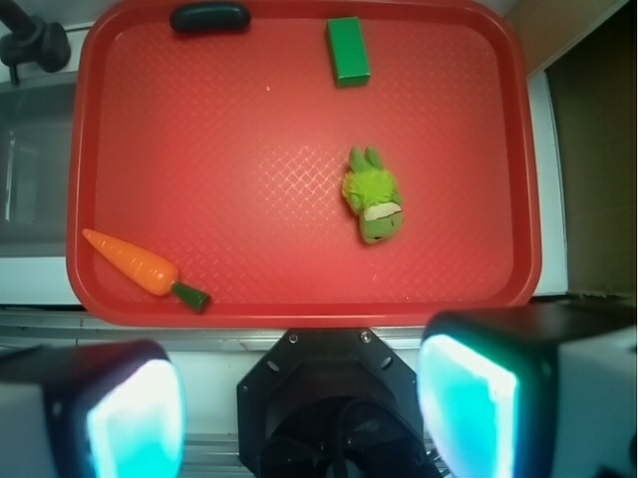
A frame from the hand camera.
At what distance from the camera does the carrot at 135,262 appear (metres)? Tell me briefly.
The distance from the camera to the carrot at 135,262 is 0.251 m.
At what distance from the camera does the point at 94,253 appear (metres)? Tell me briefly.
The distance from the camera to the point at 94,253 is 0.274 m.
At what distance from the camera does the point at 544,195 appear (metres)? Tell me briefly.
The distance from the camera to the point at 544,195 is 0.294 m.
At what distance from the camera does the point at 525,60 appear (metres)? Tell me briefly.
The distance from the camera to the point at 525,60 is 0.290 m.
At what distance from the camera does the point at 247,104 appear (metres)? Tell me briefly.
The distance from the camera to the point at 247,104 is 0.289 m.
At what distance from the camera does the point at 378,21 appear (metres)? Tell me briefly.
The distance from the camera to the point at 378,21 is 0.298 m.
